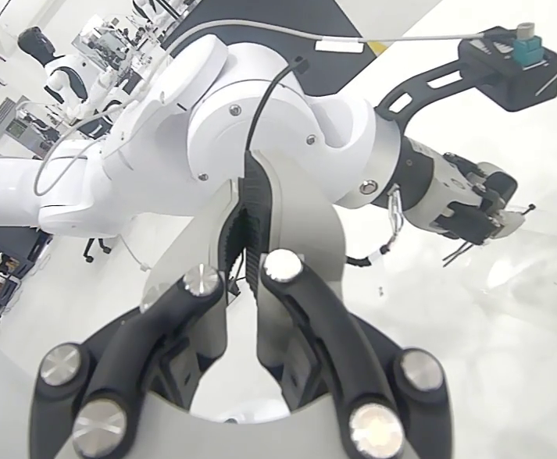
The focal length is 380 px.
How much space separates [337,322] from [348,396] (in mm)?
14

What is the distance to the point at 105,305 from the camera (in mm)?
2405

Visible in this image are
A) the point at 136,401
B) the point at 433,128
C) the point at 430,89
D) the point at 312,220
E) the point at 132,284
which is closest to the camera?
the point at 136,401

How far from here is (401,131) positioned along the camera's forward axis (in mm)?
253

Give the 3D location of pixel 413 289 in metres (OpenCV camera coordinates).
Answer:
(0.154, 0.063, 0.450)

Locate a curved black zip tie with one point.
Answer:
[255,123]

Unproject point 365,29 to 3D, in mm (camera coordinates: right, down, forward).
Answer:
(593, -1287, 2315)

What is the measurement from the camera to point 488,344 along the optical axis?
375mm

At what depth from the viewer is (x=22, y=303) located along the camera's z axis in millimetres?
3650

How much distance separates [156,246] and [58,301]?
1.287m

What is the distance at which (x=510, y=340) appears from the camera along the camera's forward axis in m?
0.365

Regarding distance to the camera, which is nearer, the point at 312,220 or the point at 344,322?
the point at 344,322

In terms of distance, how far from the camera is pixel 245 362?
53.9 cm

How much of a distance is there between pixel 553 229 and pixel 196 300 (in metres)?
0.416

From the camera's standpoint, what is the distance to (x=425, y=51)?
2.151 feet

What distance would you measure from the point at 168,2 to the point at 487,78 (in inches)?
162.35

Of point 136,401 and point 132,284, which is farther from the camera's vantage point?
point 132,284

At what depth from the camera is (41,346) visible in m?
2.716
